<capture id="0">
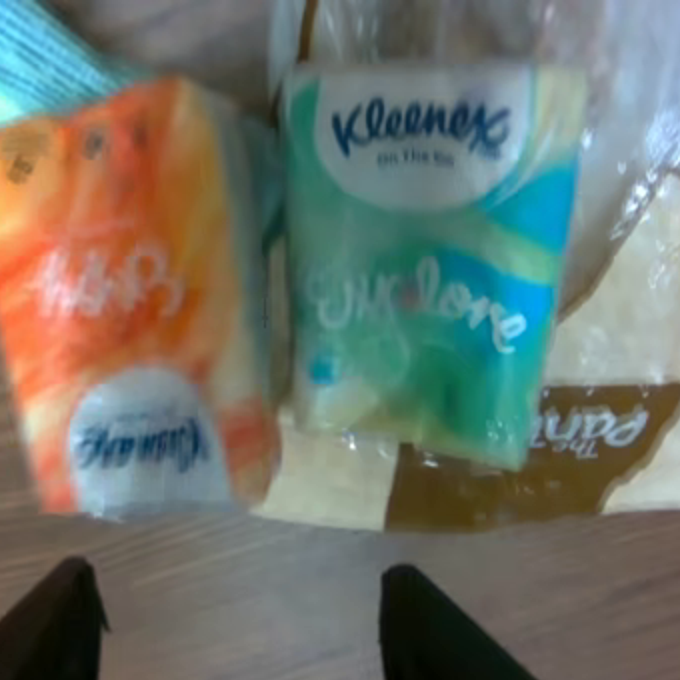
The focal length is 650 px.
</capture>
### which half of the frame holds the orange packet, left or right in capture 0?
left

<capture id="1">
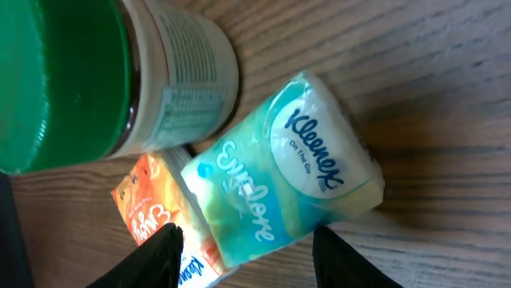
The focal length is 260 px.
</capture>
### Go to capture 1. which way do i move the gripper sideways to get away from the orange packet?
right

